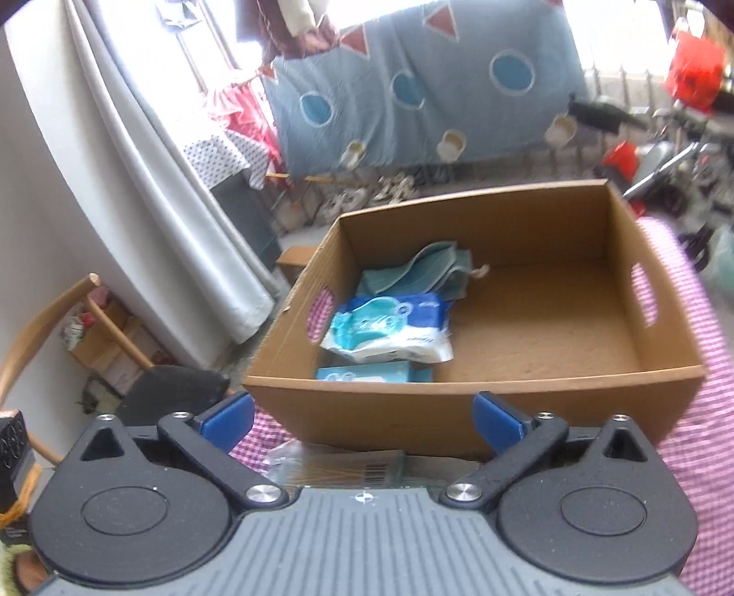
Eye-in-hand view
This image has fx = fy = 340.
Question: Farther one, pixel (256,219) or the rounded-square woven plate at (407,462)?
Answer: No rounded-square woven plate visible.

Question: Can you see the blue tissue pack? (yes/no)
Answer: Yes.

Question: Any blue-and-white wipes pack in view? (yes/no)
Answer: Yes.

